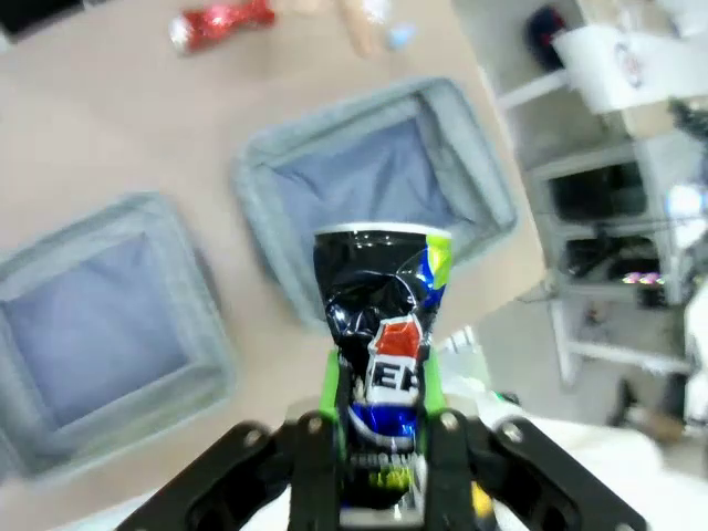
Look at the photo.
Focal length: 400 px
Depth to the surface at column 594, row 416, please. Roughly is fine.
Roughly 6 ft.
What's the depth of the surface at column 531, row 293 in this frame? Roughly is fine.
I'd say 6 ft.
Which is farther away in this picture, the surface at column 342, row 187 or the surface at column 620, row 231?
I think the surface at column 620, row 231.
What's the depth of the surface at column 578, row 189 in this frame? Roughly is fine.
5 ft or so.
